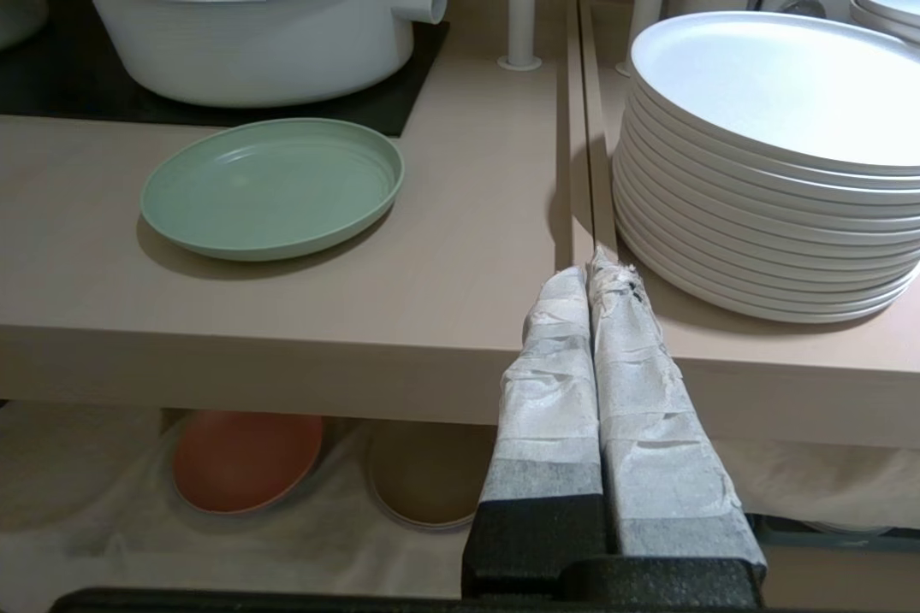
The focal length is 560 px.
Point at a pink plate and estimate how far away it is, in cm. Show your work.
Position in the image: (246, 459)
Edge pixels: (172, 460), (316, 465)
Apparent span = √((316 - 172)² + (465 - 460)²) = 144 px
Actual span ≈ 18.0 cm
Distance = focal length · actual span / apparent span = 560 · 18.0 / 144 = 70.0 cm
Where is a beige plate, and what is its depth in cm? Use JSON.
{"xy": [429, 482], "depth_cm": 70.2}
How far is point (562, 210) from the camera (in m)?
0.415
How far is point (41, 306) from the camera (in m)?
0.332
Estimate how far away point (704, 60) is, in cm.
36.6
